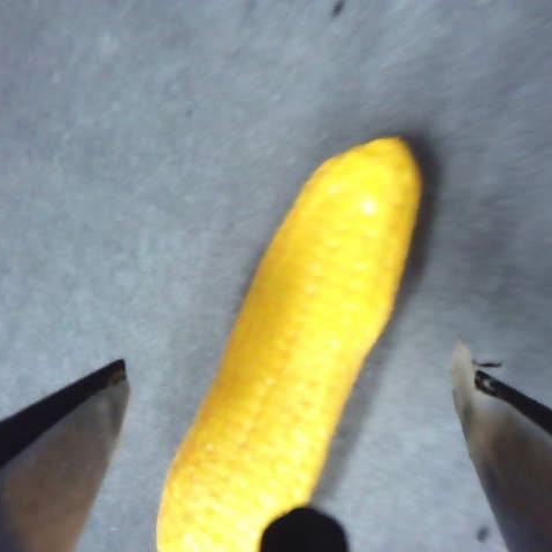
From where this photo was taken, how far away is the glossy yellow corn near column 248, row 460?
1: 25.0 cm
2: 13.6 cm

2

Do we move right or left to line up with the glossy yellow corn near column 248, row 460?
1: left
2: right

1

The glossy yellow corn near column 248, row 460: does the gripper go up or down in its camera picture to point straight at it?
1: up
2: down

2

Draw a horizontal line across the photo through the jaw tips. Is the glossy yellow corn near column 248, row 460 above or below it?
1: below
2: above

1

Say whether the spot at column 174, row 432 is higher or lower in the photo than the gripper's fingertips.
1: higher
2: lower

2

